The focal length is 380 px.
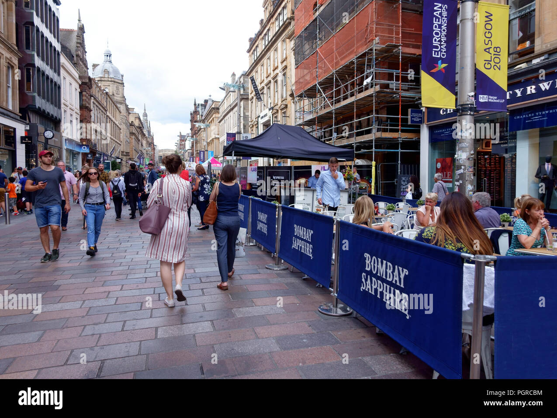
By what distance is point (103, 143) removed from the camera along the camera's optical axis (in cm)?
5968

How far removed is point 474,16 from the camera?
21.7ft

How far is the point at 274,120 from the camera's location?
3747cm

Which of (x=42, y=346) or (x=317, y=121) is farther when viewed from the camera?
(x=317, y=121)

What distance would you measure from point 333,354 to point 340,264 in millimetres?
1234

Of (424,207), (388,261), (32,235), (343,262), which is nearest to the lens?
(388,261)

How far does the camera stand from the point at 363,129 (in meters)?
16.2

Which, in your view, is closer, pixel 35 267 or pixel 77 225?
pixel 35 267

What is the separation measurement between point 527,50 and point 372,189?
703 centimetres

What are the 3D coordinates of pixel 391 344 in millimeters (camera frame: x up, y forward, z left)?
(-1323, 3684, -1103)

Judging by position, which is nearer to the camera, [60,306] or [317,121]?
[60,306]

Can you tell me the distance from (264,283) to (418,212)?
2.71 meters

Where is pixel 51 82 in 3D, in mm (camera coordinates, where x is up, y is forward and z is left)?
(10336, 31023, 18587)

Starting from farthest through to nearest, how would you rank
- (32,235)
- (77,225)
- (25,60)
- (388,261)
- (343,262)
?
(25,60), (77,225), (32,235), (343,262), (388,261)

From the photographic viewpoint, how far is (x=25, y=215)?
599 inches

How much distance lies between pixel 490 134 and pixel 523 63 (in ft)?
8.51

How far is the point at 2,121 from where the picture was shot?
21.0 metres

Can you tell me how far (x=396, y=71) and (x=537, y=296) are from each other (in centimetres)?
1579

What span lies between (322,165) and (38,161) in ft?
62.2

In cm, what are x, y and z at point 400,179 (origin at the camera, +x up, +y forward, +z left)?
(122, 1583, -515)

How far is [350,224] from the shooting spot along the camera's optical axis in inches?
164

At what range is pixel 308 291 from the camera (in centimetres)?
540

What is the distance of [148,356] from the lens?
3.37 meters
